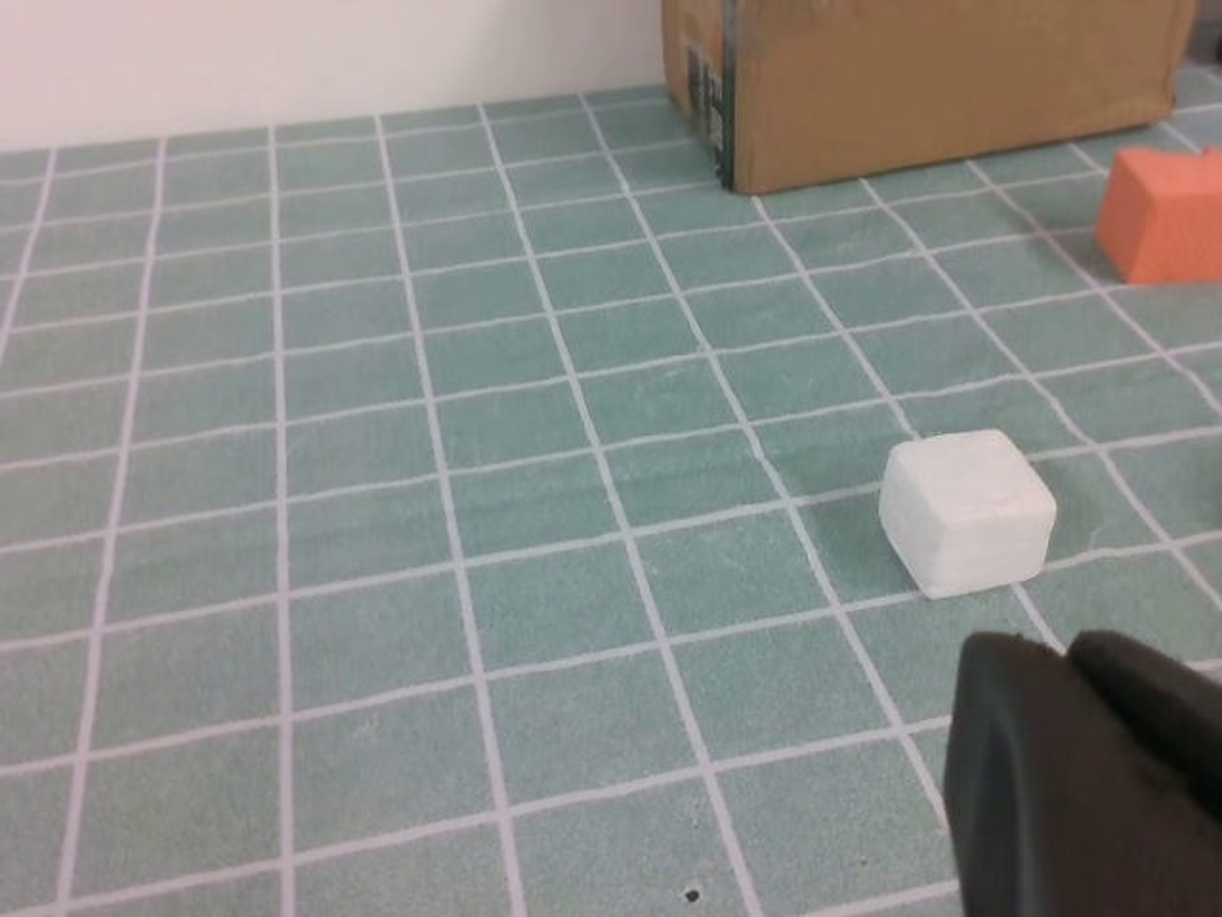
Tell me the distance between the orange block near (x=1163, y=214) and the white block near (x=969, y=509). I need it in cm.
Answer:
17.7 centimeters
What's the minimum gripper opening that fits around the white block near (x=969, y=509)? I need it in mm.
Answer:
46 millimeters
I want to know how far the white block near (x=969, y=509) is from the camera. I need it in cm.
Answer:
30.6 centimeters
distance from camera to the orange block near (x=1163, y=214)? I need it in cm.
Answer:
41.1 centimeters
